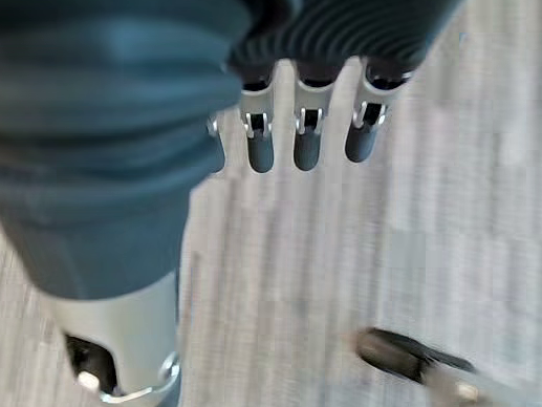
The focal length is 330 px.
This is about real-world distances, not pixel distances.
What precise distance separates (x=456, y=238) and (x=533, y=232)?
108 mm

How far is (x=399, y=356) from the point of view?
0.552 meters

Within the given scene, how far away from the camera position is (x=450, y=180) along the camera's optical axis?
0.611 metres

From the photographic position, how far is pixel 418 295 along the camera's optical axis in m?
0.580

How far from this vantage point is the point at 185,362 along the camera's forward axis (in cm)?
65.3

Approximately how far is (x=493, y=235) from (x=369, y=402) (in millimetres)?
348

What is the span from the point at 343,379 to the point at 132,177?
0.636 metres

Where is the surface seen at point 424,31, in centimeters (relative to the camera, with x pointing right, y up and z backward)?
(3.1, 3.4, -7.4)

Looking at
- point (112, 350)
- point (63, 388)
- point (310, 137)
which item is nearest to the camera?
point (112, 350)

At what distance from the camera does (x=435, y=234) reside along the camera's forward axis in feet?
1.956

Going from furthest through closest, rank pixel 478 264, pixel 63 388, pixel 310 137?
pixel 63 388 > pixel 478 264 > pixel 310 137

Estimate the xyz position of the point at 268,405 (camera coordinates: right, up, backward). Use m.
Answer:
(-0.003, -0.381, -0.597)

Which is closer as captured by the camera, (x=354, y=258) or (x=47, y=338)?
(x=354, y=258)

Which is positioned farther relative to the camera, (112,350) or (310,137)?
(310,137)

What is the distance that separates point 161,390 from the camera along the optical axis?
7.0cm

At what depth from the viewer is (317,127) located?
18.7cm

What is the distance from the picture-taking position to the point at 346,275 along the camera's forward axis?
0.613m

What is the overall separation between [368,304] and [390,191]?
0.684 feet

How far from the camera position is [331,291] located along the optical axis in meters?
0.612

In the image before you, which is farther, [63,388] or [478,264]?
[63,388]

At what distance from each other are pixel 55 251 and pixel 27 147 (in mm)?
15

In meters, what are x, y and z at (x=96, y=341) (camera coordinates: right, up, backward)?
(-0.032, -0.025, -0.057)

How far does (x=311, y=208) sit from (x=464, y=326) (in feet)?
1.047
